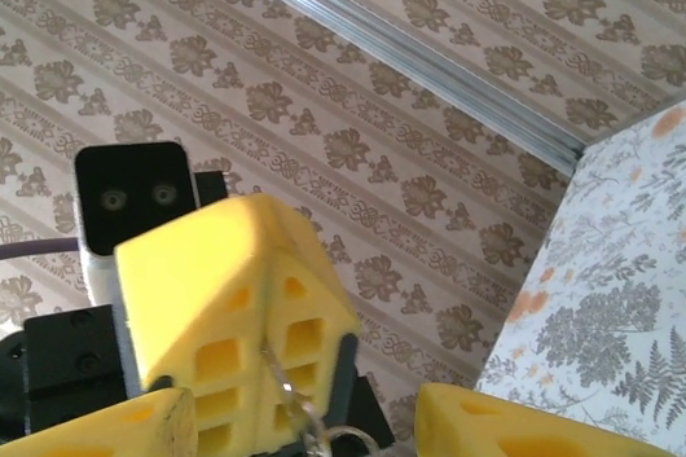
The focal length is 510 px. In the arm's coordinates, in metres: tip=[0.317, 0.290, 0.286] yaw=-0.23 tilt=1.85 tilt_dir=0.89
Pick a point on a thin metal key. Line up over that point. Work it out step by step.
Thin metal key: at (284, 389)
Going straight down, the gripper lands at: (306, 408)
Gap right in the picture ≈ -0.003 m
Gap up in the picture ≈ 0.019 m
Picture right, in the arm's axes = (cos(yaw), sin(yaw)) = (cos(-0.23), sin(-0.23)) = (0.974, -0.228)
Picture up, in the arm's axes = (-sin(yaw), cos(yaw)) = (0.228, 0.974)
Move = gap right * picture right + gap up * picture up = -0.003 * (0.974, -0.228) + 0.019 * (0.228, 0.974) = (0.001, 0.019) m
Goal = tip + move = (0.317, 0.290) + (0.001, 0.019) = (0.318, 0.309) m
Distance to move = sqrt(0.001^2 + 0.019^2) = 0.019 m
Lined up to begin with (within 0.02 m)? 0.019 < 0.02, so yes
